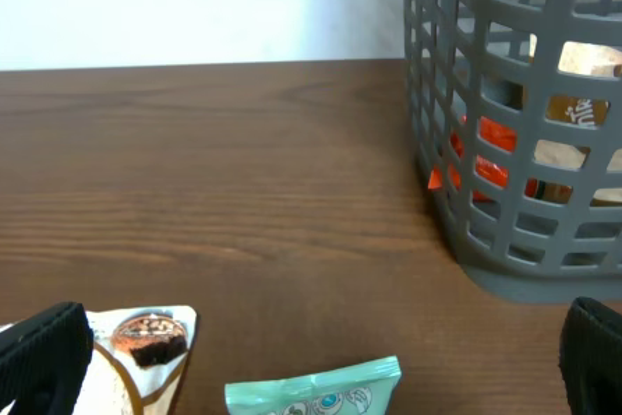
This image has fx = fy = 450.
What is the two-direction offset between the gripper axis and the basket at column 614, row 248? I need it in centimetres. 16.3 cm right; 6.7 cm down
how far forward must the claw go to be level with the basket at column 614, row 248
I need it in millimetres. Around 121 mm
